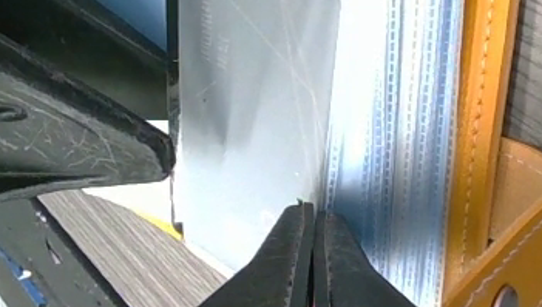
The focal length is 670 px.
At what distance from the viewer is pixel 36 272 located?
0.36 meters

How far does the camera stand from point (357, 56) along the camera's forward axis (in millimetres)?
132

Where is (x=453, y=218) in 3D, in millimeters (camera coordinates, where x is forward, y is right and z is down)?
(130, 36, 13)

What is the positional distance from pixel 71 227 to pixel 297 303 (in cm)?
23.6

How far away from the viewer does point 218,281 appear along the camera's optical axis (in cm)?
22.1

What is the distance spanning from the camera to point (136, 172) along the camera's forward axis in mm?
166

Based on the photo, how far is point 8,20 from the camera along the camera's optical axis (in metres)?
0.18

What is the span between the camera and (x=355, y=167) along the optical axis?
14.1cm

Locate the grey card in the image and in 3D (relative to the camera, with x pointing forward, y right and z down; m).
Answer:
[254,99], at (0.155, -0.004, -0.013)

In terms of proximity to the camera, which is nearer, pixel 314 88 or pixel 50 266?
pixel 314 88

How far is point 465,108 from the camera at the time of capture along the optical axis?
0.400 ft

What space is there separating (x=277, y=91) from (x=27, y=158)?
66 millimetres

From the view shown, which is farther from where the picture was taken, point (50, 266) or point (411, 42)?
point (50, 266)

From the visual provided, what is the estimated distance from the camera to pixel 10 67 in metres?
0.15

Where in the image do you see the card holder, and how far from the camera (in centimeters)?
[481,37], 11.7 centimeters

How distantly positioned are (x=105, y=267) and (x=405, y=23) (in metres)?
0.21

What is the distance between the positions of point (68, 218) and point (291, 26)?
0.20 metres

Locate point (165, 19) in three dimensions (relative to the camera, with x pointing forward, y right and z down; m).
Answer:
(0.169, -0.026, -0.034)

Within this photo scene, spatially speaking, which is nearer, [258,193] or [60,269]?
[258,193]
